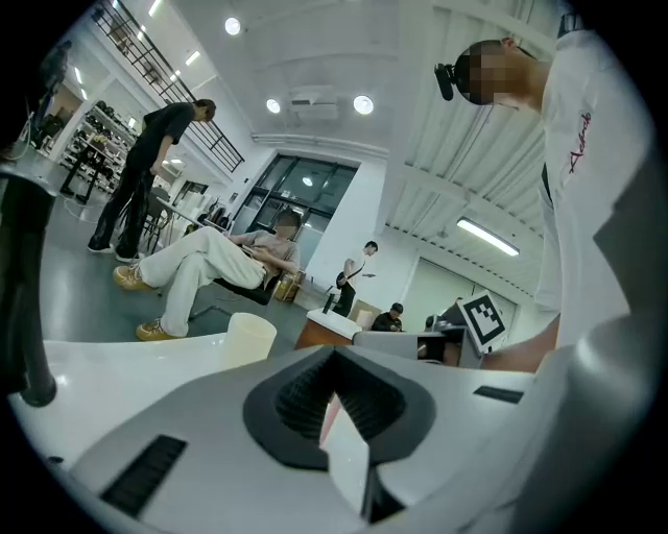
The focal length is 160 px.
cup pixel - [249, 336]
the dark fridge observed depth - dark fridge not found
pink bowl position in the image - not in view
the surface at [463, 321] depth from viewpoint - 0.14 m
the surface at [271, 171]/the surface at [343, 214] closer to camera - the surface at [343, 214]
